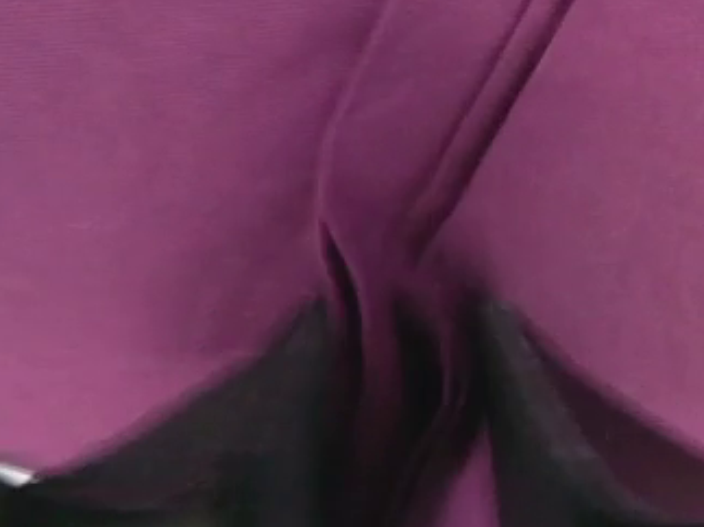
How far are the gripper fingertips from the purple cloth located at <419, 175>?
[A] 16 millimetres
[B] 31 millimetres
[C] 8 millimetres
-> [B] 31 millimetres
